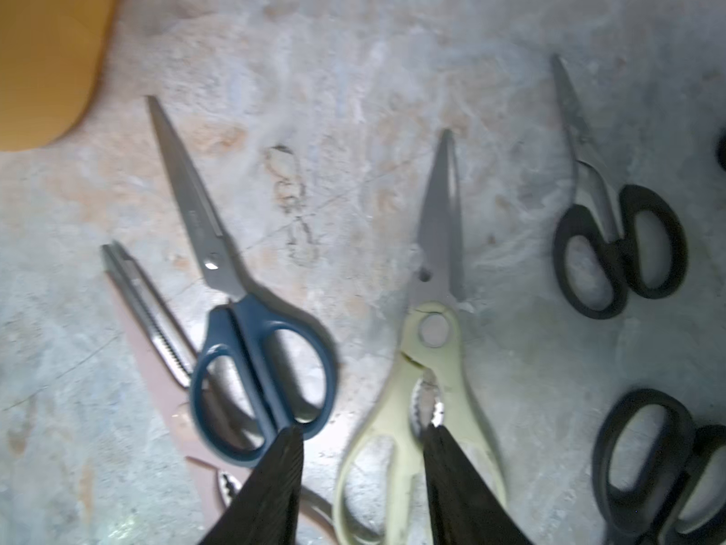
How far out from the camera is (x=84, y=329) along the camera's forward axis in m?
0.149

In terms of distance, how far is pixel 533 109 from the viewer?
14.8 centimetres

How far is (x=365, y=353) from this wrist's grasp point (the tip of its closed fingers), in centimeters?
5.9

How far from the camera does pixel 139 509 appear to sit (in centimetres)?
15.6

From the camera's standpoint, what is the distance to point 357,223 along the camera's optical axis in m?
0.149

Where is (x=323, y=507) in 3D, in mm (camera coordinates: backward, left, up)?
(-156, 20, -111)

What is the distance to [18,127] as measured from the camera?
0.400 ft

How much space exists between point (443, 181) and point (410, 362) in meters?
0.083

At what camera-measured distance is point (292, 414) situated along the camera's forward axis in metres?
0.152

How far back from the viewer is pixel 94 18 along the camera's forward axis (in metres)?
0.130

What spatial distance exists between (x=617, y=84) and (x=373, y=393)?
0.183m

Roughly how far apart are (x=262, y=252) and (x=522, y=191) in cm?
13.0

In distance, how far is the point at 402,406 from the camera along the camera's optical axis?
145 mm

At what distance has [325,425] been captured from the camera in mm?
156

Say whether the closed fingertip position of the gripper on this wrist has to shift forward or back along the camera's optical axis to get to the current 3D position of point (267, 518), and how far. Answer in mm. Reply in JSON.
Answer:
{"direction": "back", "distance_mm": 23}

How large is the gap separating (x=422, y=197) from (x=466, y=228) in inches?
1.01

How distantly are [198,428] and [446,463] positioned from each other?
0.390ft

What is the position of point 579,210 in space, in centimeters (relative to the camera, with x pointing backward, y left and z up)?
(-14.9, -10.4, 2.8)

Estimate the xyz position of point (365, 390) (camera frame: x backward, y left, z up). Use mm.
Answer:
(-155, -2, -55)

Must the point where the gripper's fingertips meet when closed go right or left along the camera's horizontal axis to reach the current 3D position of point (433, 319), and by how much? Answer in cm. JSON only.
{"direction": "right", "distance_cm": 3.6}

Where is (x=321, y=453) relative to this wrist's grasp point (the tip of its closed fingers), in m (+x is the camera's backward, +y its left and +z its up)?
(-0.060, 0.020, -0.036)

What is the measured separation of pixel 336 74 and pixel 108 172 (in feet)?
0.384
